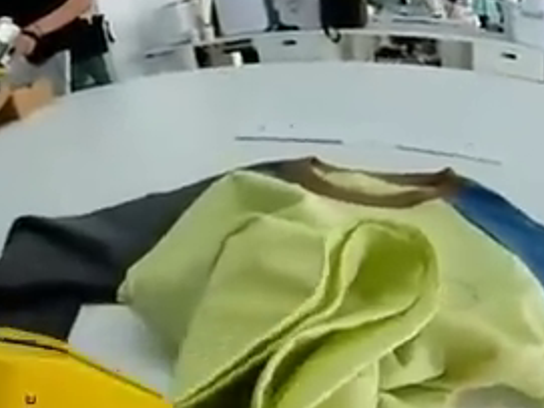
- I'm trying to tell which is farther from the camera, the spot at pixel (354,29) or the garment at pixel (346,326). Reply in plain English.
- The spot at pixel (354,29) is the more distant one.
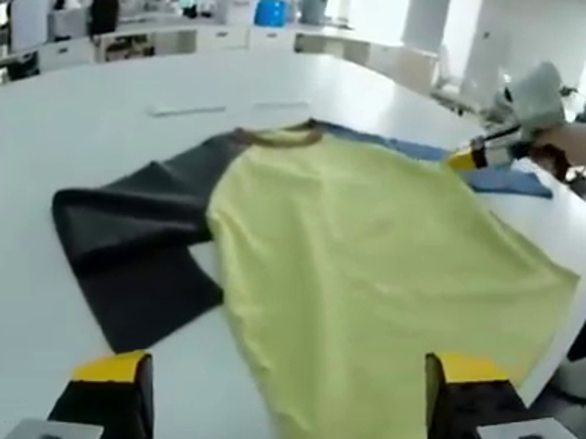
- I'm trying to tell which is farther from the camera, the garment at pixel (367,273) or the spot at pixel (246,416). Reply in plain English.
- The garment at pixel (367,273) is the more distant one.
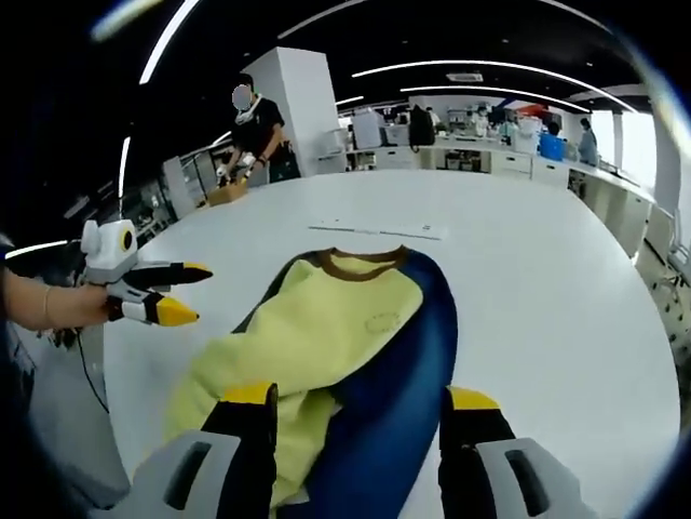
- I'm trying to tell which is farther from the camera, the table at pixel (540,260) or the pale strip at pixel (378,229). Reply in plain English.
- The pale strip is the more distant one.
